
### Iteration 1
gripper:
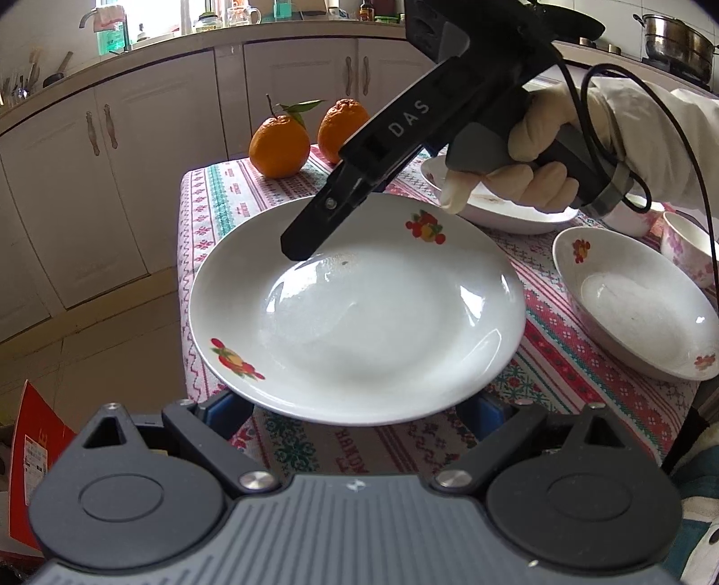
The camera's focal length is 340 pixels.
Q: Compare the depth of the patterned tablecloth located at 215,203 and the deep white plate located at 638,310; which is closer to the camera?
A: The deep white plate.
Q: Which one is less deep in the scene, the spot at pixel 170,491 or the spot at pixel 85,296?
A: The spot at pixel 170,491.

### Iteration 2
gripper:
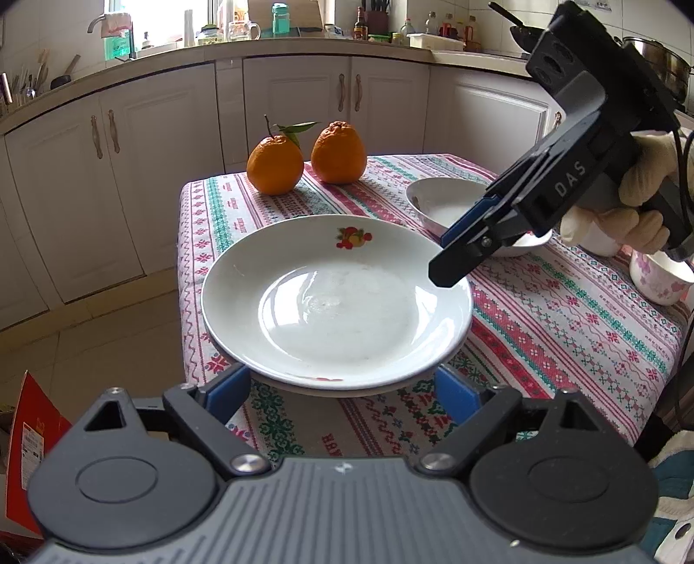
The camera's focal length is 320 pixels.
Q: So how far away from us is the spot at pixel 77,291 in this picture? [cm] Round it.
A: Around 89 centimetres.
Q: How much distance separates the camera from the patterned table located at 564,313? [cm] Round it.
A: Around 25 centimetres.

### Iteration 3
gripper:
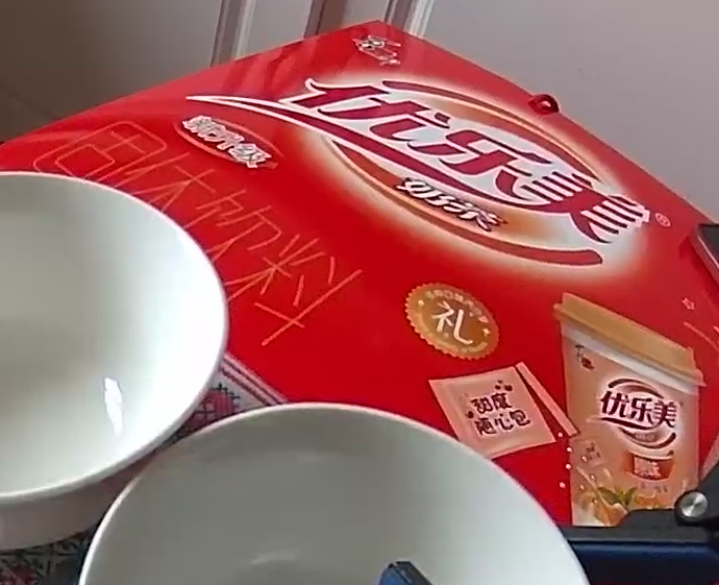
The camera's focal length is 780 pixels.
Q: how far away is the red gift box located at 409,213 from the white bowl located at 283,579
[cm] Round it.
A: Around 22 centimetres.
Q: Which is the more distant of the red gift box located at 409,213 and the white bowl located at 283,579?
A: The red gift box.
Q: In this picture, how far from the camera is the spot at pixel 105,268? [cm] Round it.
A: Around 21 centimetres.
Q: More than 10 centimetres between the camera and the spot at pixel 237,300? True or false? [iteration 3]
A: True.

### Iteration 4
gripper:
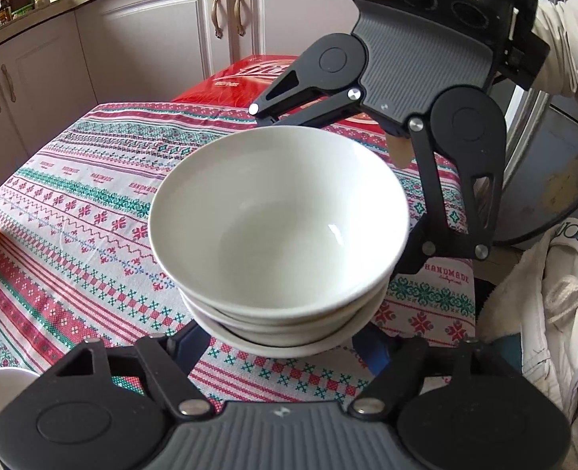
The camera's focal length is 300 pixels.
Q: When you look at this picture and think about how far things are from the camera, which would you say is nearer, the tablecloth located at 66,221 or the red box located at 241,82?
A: The tablecloth.
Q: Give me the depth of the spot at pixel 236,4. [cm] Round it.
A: Around 59 centimetres.

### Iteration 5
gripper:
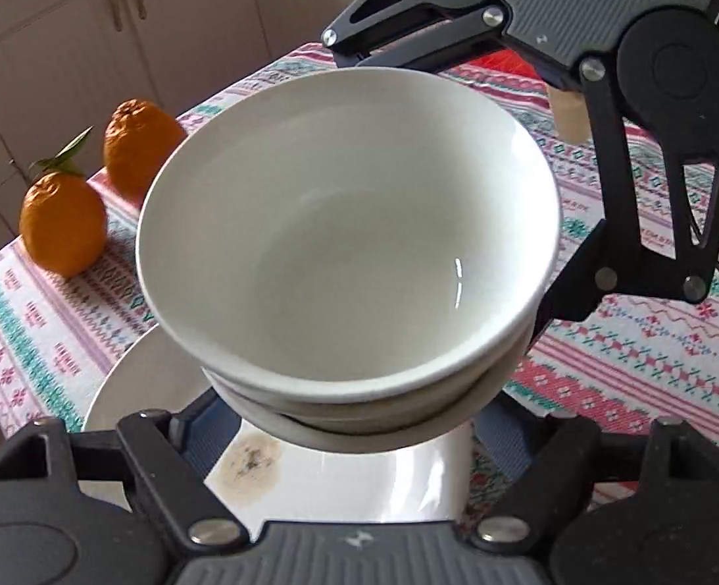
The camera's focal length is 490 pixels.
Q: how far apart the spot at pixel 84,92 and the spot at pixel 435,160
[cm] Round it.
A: Around 101 centimetres.
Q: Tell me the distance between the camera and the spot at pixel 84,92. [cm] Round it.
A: Around 87 centimetres.
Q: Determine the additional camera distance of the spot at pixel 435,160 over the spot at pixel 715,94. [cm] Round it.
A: Around 5 centimetres.
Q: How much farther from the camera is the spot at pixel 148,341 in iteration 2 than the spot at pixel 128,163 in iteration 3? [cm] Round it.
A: 61 centimetres.
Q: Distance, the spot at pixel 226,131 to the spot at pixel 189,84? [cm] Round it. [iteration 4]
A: Around 64 centimetres.
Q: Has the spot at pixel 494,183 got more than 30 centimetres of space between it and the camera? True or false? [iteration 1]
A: False.
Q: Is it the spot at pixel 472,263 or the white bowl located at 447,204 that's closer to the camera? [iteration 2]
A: The spot at pixel 472,263.
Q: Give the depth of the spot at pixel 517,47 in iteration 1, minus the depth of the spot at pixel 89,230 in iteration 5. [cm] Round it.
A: -23 centimetres.
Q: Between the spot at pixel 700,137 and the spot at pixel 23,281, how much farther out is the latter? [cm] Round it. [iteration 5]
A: Around 25 centimetres.
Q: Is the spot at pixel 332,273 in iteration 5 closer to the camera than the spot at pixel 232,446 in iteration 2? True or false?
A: False.
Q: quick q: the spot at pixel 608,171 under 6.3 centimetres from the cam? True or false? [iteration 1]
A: False.
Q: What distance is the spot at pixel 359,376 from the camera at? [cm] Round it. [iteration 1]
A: Around 16 centimetres.
